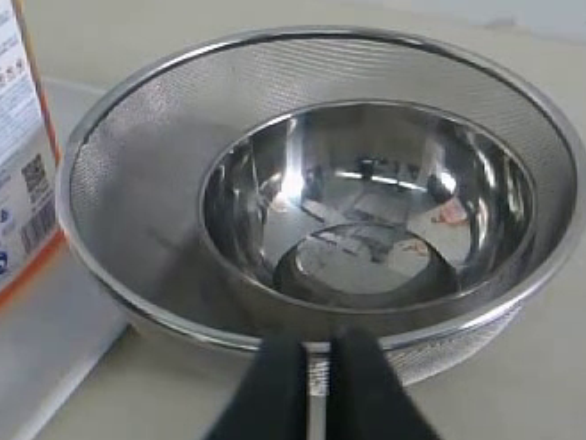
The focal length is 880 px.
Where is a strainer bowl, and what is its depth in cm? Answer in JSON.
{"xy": [150, 177], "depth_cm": 41.1}
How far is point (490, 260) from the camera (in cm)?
38.2
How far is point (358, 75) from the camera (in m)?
0.46
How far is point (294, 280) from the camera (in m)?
0.40
